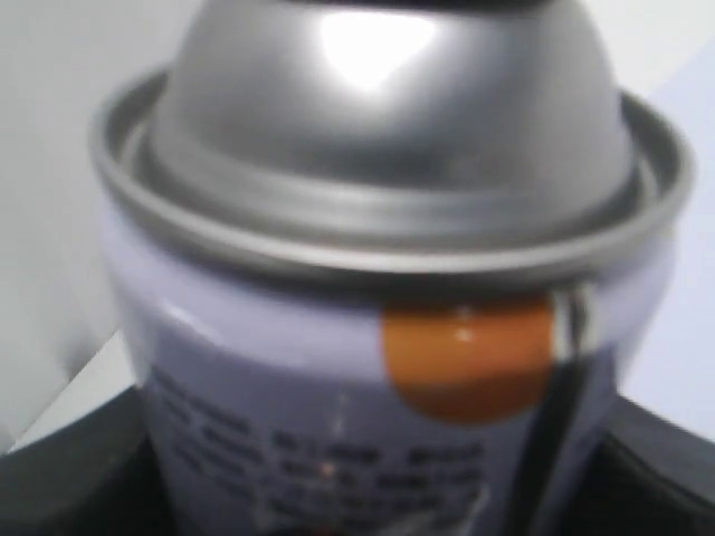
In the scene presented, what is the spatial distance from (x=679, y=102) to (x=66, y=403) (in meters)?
0.617

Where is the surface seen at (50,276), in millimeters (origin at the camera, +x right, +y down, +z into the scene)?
(-254, 27, 462)

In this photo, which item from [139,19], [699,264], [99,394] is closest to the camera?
[699,264]

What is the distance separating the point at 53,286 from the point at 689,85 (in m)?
0.475

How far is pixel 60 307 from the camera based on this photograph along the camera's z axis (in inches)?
19.44

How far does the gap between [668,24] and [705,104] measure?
5.0 cm

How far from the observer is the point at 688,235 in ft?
0.736

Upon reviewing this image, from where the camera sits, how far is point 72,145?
0.380 m

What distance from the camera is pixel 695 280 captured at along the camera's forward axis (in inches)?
8.54

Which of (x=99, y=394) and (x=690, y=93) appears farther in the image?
(x=99, y=394)

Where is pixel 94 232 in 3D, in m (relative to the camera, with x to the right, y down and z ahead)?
(-0.209, -0.008, 0.443)

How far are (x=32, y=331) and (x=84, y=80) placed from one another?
0.877ft

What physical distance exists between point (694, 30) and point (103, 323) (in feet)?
1.677

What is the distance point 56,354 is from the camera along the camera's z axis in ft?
1.768

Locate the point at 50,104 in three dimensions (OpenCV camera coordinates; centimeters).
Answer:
(-19.4, -8.9, 35.4)

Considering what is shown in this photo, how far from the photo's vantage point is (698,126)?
0.235 m

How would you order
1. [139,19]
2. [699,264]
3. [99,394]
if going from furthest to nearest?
[99,394] > [139,19] > [699,264]

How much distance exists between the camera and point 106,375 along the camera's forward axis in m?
0.550

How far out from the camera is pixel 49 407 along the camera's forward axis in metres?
0.605

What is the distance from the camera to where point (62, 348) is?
0.536 m

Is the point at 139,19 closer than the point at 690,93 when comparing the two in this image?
No
